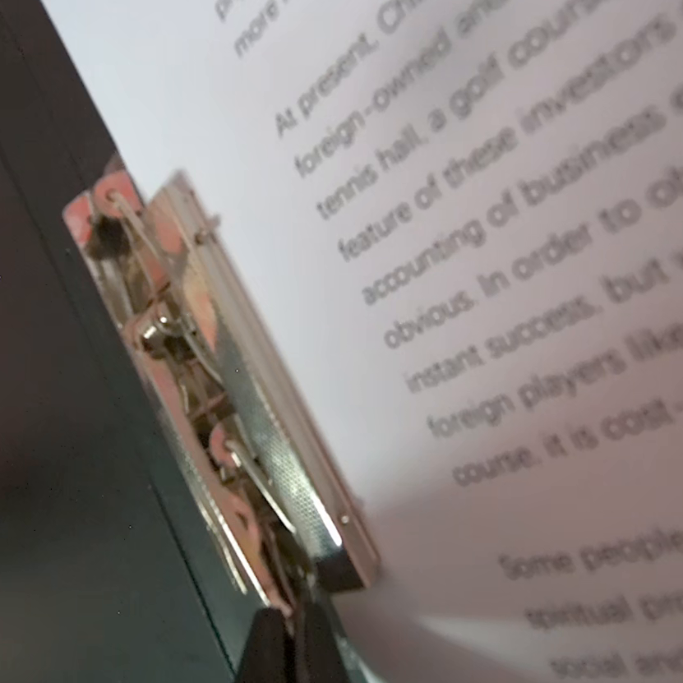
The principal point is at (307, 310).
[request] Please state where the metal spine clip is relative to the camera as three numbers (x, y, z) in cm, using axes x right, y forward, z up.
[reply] (-0.4, 10.5, -2.8)
